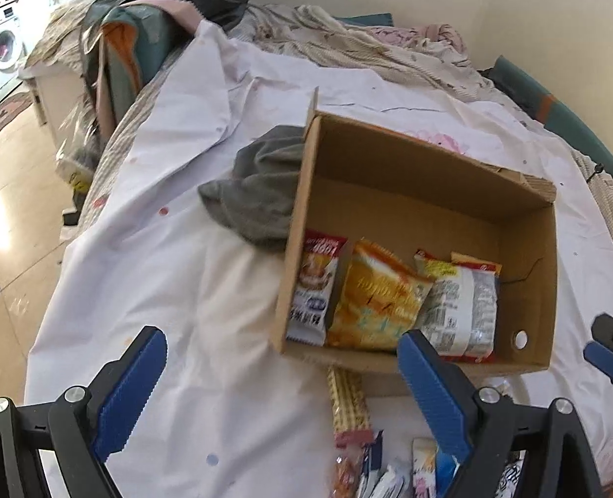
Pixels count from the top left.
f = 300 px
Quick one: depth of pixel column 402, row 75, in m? 0.754
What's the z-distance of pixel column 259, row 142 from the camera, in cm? 39.8
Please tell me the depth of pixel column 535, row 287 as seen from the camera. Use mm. 269
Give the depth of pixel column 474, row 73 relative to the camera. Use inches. 39.0
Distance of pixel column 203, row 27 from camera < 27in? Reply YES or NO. YES.
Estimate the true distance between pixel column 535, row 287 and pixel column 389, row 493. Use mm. 259
